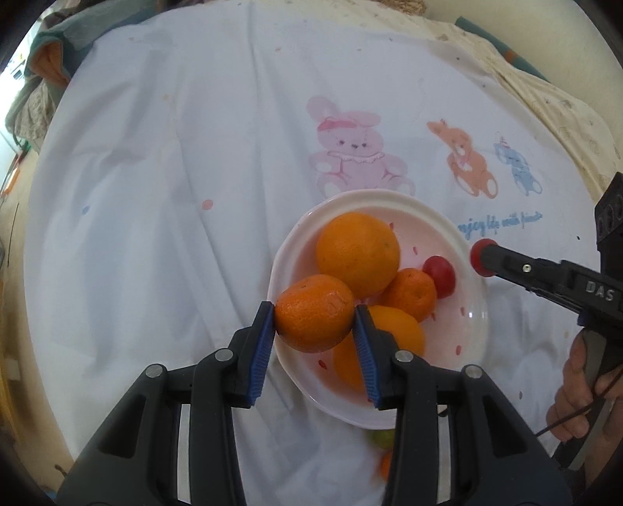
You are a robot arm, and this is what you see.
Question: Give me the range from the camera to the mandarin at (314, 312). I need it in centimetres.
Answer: 10.5cm

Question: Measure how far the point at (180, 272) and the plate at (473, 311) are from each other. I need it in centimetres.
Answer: 25.1cm

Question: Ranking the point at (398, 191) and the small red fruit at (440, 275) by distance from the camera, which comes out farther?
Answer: The point at (398, 191)

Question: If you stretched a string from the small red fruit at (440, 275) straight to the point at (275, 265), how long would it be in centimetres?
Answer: 13.8cm

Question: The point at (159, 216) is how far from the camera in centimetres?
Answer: 16.2cm

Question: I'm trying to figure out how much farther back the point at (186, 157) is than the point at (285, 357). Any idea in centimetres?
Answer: 5.1cm

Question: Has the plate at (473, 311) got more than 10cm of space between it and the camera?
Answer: Yes

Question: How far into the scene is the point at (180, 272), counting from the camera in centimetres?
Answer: 15.3cm

